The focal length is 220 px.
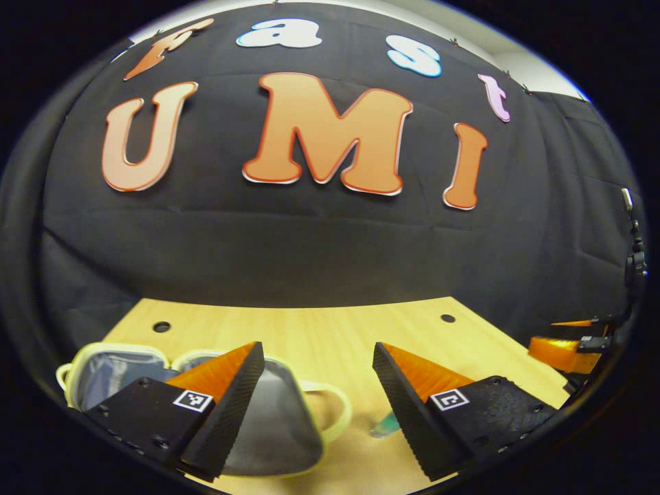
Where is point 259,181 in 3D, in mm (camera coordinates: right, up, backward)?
(-151, 162, -439)

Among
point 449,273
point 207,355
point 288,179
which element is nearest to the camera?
point 207,355

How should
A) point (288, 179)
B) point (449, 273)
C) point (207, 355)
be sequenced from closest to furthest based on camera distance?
point (207, 355) < point (288, 179) < point (449, 273)

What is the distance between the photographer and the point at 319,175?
46.9 cm

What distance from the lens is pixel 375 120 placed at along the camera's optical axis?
17.23 inches

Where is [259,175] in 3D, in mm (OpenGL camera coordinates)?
(-149, 176, -432)

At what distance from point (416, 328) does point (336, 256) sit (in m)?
0.339

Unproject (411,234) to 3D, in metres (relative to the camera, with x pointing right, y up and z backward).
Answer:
(0.235, 0.044, -0.601)

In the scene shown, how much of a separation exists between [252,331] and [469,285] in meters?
0.819

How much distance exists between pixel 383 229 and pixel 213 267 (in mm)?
461

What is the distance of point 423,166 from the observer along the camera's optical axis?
52.4 centimetres

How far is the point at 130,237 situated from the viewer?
1.381 feet

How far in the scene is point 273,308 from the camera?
2.007 ft

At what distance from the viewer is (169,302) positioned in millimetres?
545

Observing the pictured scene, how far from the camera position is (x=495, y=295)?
850 mm

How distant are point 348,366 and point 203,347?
1.125 feet

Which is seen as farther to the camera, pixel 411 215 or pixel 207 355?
pixel 411 215

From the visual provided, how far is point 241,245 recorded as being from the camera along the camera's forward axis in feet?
1.638

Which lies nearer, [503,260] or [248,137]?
[248,137]

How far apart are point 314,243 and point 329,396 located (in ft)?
1.301

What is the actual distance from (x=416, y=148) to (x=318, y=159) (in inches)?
10.76

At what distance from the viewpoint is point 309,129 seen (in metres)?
0.417
